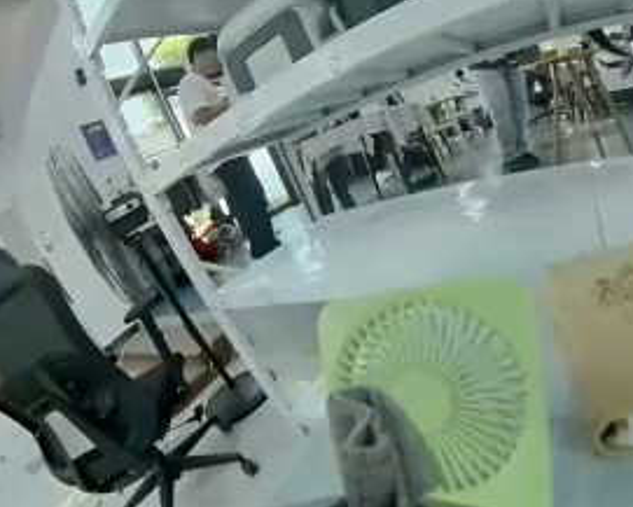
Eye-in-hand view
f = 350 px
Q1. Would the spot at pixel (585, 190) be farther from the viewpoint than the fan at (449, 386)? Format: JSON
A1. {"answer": true}

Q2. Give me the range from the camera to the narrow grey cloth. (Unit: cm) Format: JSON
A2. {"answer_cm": 7.6}

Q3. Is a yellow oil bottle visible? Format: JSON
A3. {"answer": false}

